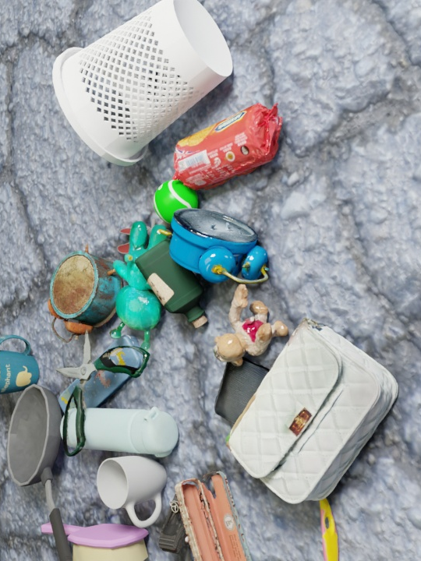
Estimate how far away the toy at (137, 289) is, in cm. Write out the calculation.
Edge pixels: (145, 223), (141, 348)
Actual size ≈ 19.0 cm
Size in the image = √((145 − 141)² + (348 − 223)²) = 125 px
Focal length ≈ 720 px
Depth = focal length × actual size / size in the image = 720 × 19.0 / 125 = 109.4 cm
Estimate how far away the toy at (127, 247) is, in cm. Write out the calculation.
Edge pixels: (117, 247), (171, 233)
Actual size ≈ 8.8 cm
Size in the image = √((171 − 117)² + (247 − 233)²) = 56 px
Depth = focal length × actual size / size in the image = 720 × 8.8 / 56 = 113.1 cm
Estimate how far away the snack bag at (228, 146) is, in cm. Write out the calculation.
Edge pixels: (172, 176), (282, 124)
Actual size ≈ 16.5 cm
Size in the image = √((282 − 172)² + (176 − 124)²) = 122 px
Depth = focal length × actual size / size in the image = 720 × 16.5 / 122 = 97.4 cm
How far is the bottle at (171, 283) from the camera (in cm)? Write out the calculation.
Edge pixels: (149, 247), (202, 325)
Actual size ≈ 13.5 cm
Size in the image = √((202 − 149)² + (325 − 247)²) = 94 px
Depth = focal length × actual size / size in the image = 720 × 13.5 / 94 = 103.4 cm
